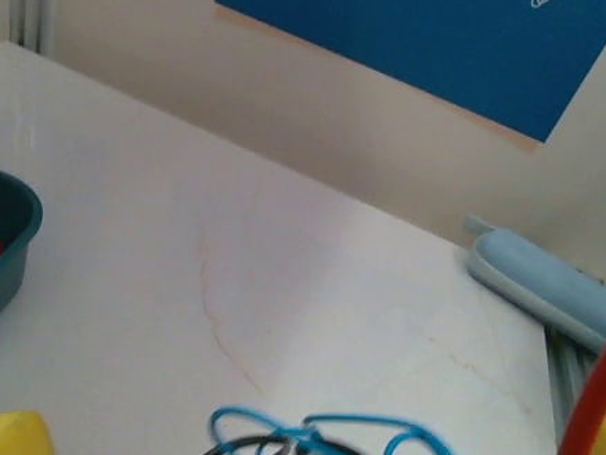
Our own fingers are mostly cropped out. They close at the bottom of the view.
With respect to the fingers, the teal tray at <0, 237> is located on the left.
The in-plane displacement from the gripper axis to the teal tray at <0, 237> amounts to 8.3 inches left and 3.6 inches down.
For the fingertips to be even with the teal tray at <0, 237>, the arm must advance 10.5 inches.
